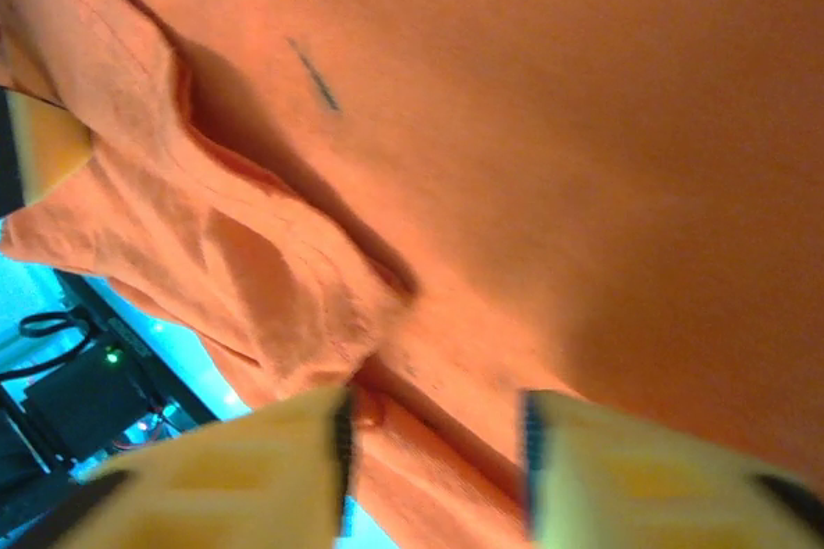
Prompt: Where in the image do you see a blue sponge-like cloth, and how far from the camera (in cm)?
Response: I don't see a blue sponge-like cloth.

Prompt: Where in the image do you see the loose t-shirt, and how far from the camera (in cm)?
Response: 574,135, 7 cm

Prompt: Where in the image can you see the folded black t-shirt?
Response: I don't see the folded black t-shirt anywhere in the frame.

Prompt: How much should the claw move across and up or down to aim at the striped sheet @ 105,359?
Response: I'd need a view that shows the striped sheet, and this one doesn't.

